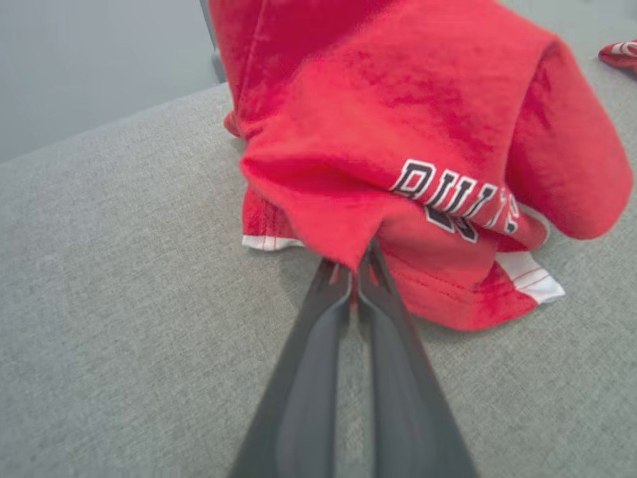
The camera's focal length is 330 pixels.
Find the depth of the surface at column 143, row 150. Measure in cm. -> 24.3 centimeters
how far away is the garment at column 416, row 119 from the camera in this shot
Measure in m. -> 0.100 meters
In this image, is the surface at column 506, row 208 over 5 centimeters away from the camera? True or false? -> True
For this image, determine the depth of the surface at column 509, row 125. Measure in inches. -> 3.6 inches
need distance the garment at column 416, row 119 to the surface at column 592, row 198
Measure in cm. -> 7.2 centimeters
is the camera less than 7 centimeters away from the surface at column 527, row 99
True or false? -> False
